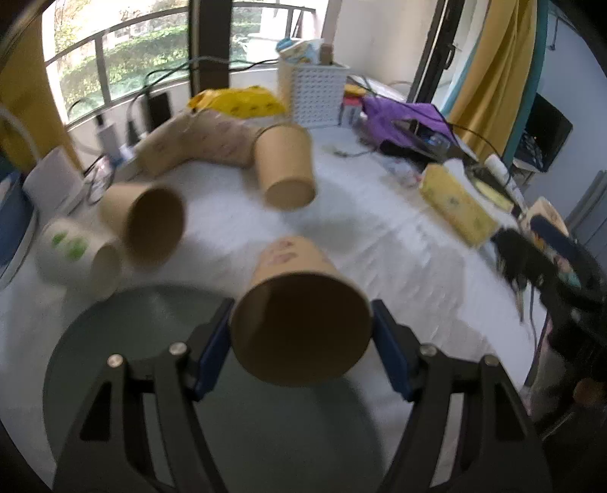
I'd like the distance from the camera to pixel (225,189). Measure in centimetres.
Approximately 25.4 centimetres.
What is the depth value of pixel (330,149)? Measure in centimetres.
32.5 centimetres.
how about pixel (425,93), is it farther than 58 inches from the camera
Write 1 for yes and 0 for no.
0
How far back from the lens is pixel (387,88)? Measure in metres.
It's 1.592 metres away.
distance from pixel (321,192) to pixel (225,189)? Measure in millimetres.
Close to 113 millimetres.
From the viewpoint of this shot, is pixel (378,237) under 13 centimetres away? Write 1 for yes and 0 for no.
0
